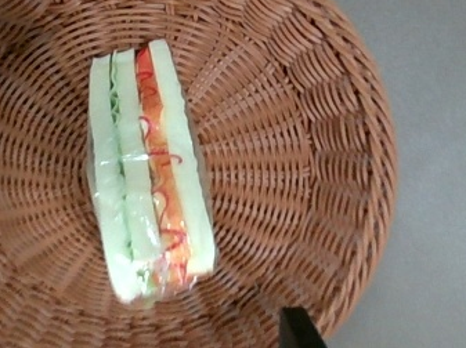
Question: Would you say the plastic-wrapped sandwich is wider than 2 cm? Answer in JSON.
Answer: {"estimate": true}

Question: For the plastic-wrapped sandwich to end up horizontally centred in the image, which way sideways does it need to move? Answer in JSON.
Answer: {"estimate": "right"}

